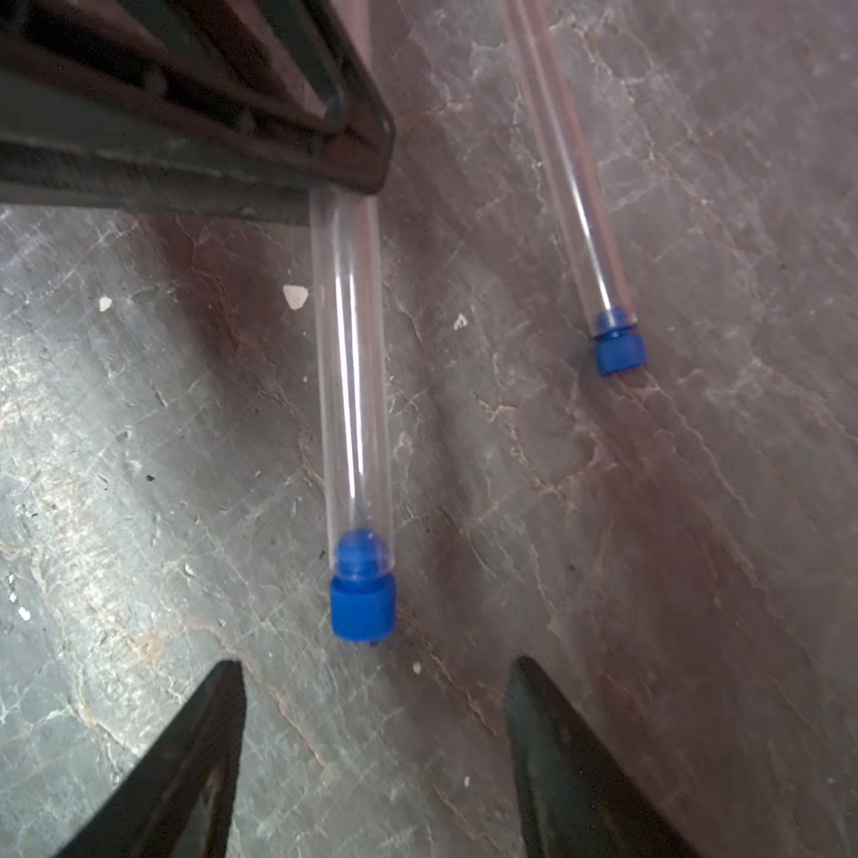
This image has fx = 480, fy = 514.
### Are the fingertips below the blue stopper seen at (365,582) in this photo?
yes

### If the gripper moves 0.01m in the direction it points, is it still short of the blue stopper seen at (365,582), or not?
yes

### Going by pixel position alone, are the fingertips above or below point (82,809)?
above

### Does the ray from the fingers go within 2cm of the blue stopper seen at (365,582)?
yes

